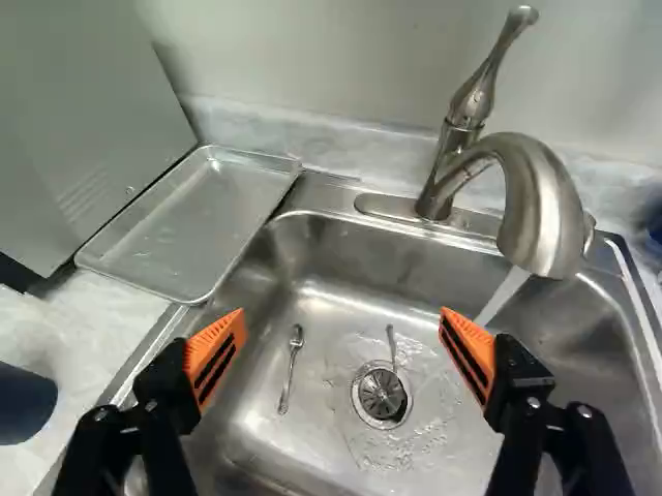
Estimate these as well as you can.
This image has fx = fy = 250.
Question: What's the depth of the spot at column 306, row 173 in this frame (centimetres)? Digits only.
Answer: 49

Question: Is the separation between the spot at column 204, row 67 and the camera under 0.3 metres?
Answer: No

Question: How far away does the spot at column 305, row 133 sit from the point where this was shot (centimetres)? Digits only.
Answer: 45

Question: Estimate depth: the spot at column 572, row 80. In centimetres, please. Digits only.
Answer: 31

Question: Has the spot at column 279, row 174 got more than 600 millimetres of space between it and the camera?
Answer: No

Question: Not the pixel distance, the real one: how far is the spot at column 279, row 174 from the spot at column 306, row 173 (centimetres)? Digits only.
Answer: 5

